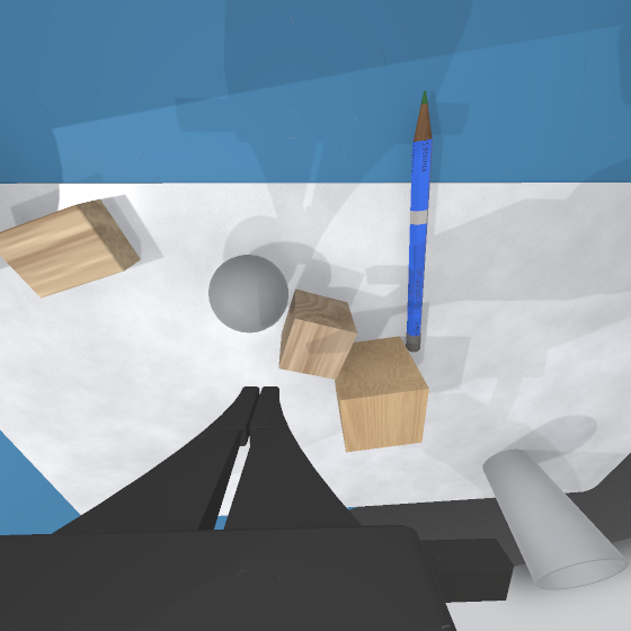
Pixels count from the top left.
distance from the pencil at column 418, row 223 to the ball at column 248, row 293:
9.9 centimeters
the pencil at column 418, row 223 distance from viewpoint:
14.7 centimeters
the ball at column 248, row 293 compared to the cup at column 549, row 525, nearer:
the ball
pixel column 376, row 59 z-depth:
11.9 centimeters
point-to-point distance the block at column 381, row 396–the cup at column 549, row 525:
21.5 centimeters
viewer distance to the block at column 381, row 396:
15.5 centimeters
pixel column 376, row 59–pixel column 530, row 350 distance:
22.2 centimeters
